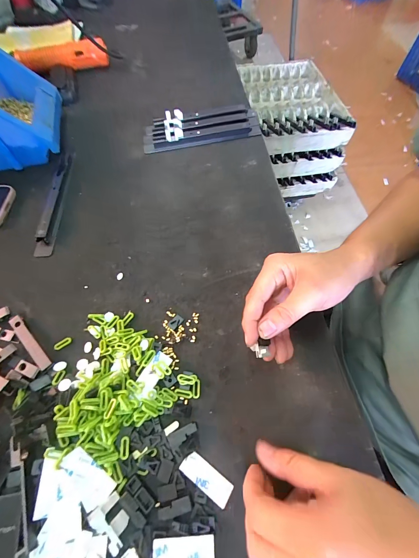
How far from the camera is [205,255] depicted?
348mm

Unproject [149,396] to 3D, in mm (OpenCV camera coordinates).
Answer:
(-63, 122, 262)

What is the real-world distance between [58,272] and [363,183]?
5.141 ft

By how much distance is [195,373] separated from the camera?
0.929 feet

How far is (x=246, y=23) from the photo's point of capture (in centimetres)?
178.5

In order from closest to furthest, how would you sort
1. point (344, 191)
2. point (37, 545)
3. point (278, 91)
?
point (37, 545) → point (278, 91) → point (344, 191)

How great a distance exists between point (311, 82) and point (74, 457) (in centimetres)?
146.6

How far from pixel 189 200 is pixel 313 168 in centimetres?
85.9

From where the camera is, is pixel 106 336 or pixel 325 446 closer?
pixel 325 446

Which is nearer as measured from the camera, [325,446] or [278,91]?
[325,446]

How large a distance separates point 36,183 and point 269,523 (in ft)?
1.696

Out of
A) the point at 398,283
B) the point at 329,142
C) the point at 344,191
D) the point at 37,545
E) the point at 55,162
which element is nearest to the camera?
the point at 37,545

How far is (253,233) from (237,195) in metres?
0.072

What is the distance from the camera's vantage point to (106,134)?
458 millimetres

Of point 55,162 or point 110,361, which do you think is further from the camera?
point 55,162

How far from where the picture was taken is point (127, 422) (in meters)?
0.256

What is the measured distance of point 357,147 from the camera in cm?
153.4

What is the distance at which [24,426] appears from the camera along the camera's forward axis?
25.4cm

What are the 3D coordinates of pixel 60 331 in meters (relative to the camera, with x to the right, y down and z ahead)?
(-0.182, 0.065, 0.309)

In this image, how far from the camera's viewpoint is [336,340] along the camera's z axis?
0.362m

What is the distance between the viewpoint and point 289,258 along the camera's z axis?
0.862 ft

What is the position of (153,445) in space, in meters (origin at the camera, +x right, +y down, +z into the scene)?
(-0.056, 0.166, 0.251)

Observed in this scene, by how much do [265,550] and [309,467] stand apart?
0.064 m
